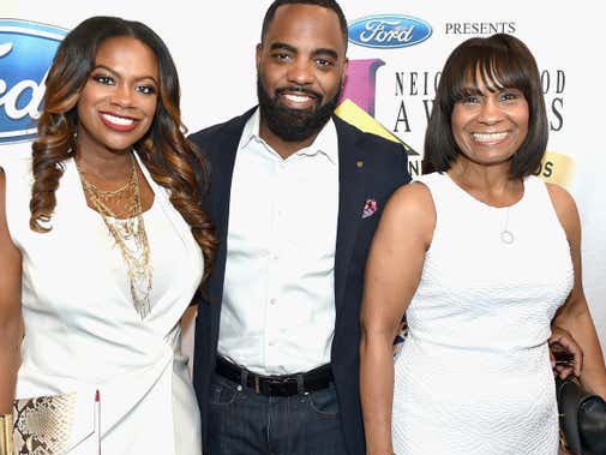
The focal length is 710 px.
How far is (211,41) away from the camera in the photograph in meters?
2.71

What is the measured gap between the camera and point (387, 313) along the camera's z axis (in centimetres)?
179

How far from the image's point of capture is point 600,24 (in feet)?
8.64

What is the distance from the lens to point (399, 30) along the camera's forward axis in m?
2.67

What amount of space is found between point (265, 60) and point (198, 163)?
0.36 meters

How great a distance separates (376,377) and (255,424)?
15.9 inches

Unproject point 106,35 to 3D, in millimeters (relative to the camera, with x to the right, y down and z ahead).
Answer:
(-461, -450, 1674)

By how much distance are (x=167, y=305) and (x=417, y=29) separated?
1.51m

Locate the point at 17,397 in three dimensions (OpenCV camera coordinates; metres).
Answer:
(-0.65, 0.39, 1.62)

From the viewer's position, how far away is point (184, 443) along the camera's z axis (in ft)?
5.86

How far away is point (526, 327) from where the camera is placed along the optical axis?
1803 mm

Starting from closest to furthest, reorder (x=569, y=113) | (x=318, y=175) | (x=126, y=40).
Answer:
(x=126, y=40), (x=318, y=175), (x=569, y=113)

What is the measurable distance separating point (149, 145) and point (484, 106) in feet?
2.88

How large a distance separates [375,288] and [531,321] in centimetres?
41

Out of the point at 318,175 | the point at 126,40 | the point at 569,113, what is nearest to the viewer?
the point at 126,40

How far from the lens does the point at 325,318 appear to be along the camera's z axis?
1.99 m

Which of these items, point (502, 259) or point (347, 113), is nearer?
point (502, 259)

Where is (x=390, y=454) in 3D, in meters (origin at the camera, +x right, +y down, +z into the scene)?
(0.22, 0.57, 1.79)

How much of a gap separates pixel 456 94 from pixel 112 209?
91 centimetres

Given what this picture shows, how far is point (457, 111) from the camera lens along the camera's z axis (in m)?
1.83

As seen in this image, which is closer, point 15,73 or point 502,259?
point 502,259

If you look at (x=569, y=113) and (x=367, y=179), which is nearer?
(x=367, y=179)

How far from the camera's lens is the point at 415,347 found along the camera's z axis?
1.86 metres
